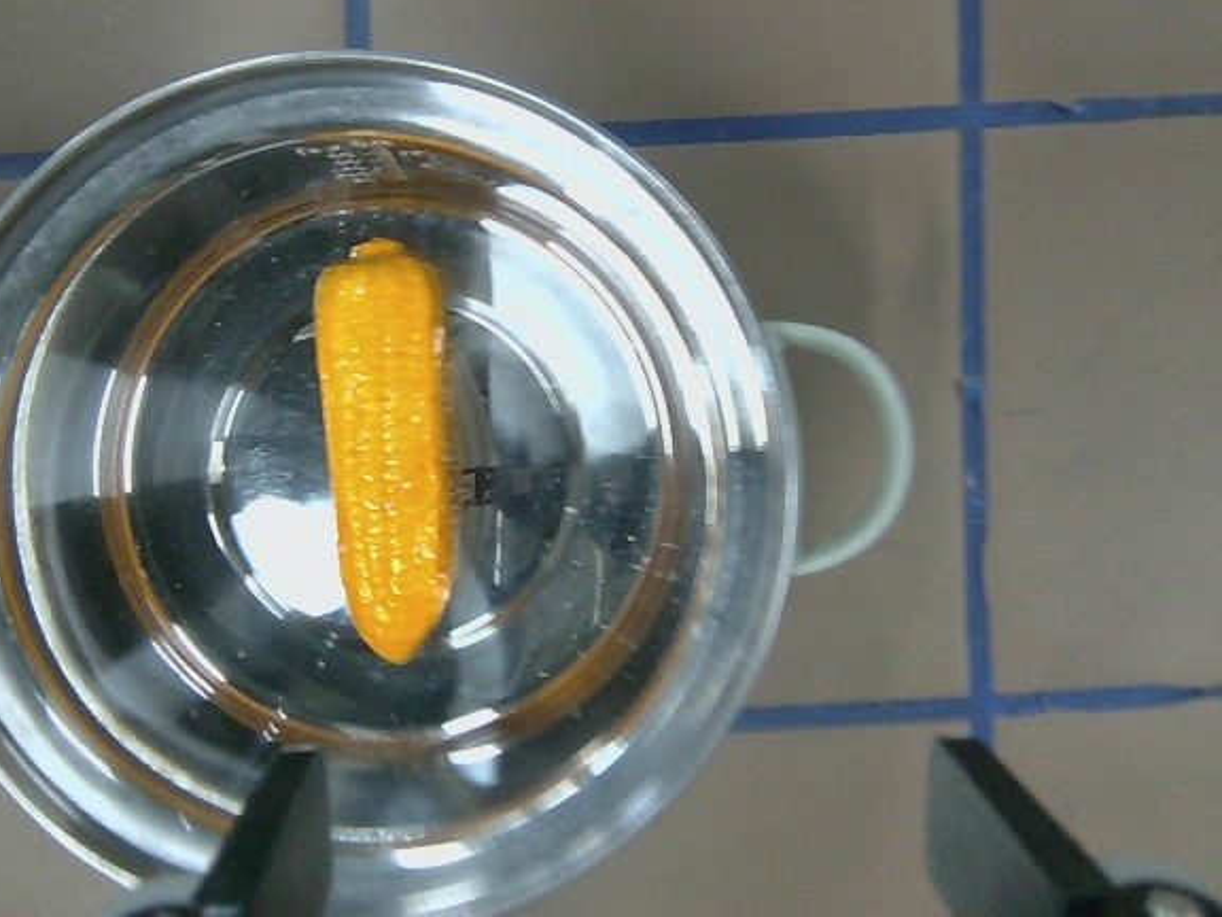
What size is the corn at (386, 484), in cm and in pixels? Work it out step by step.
Real size ≈ 13.3 cm
Edges: (376, 238), (394, 660)
Size in the image = √((394 − 376)² + (660 − 238)²) = 422 px
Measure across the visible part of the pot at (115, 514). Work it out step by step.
Real size ≈ 23.8 cm
Edges: (66, 842), (622, 147)
Size in the image = √((622 − 66)² + (842 − 147)²) = 890 px
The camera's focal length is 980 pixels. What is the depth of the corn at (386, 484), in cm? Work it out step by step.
Depth = focal length × real size ÷ size in the image = 980 × 13.3 ÷ 422 = 30.9 cm
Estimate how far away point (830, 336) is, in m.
0.273
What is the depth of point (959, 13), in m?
0.384
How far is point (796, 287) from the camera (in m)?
0.389
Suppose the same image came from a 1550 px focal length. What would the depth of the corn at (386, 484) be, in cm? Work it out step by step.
Depth = focal length × real size ÷ size in the image = 1550 × 13.3 ÷ 422 = 48.9 cm
